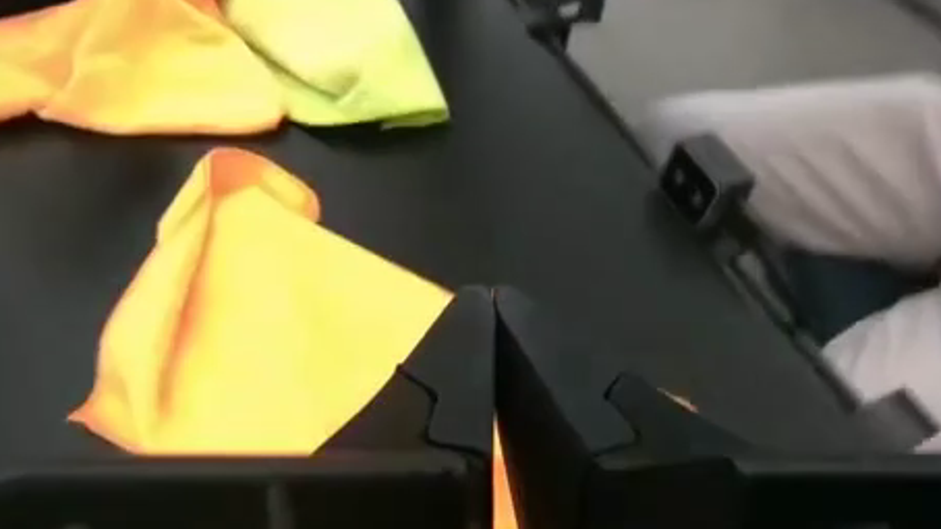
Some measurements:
Laterally, the orange towel seen at 266,324 lies away from the gripper tips by 9.9 cm left.
The fingertips would draw even with the orange towel seen at 266,324 after a forward move of 22.1 cm.
Going by the hand-eye camera, the hand must shift toward the orange towel seen at 266,324 down.
